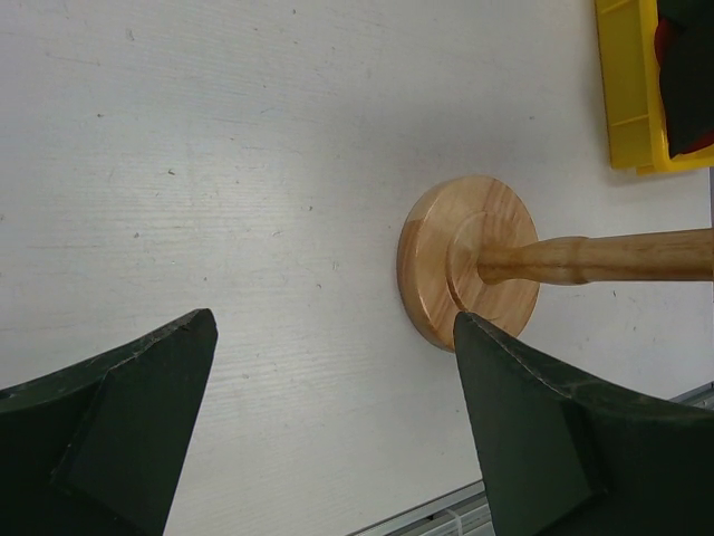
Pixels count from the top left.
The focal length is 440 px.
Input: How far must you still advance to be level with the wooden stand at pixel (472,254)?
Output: 15.4 cm.
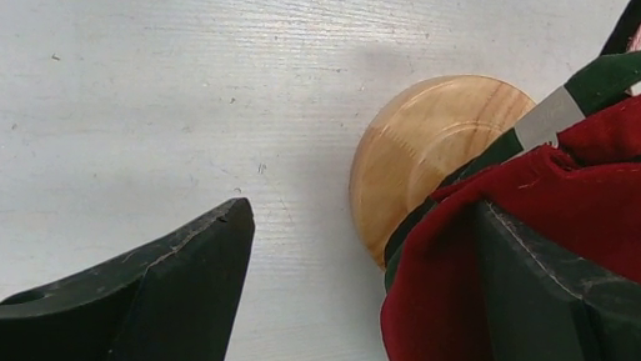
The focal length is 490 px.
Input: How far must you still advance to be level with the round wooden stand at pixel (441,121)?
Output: 13.5 cm.
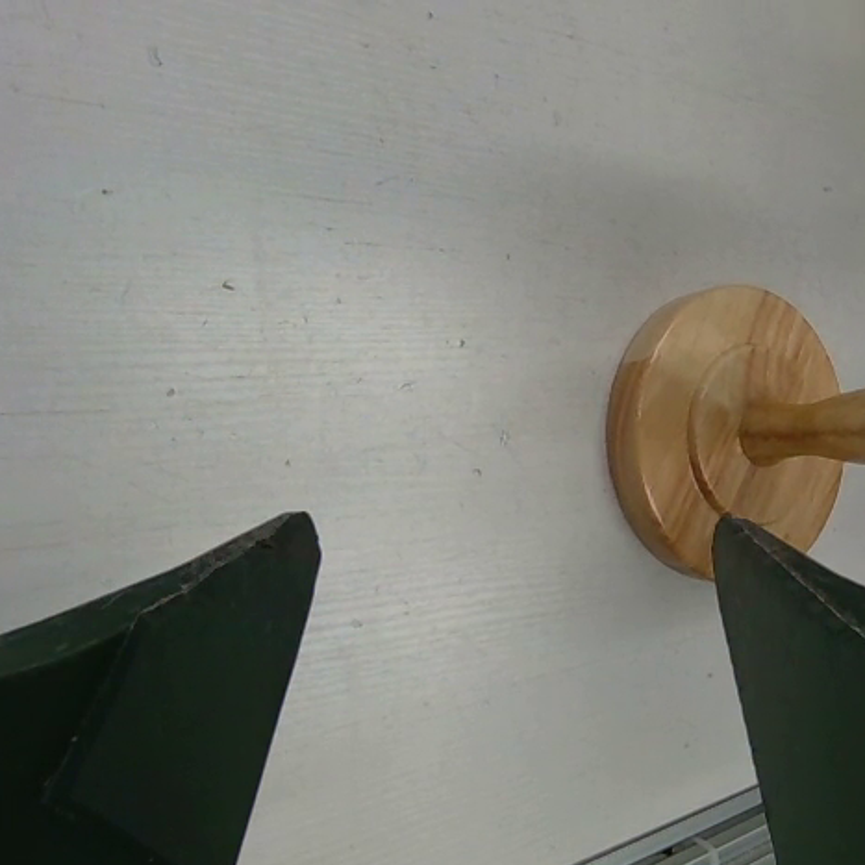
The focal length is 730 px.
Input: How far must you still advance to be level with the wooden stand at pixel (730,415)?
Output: 15.7 cm.
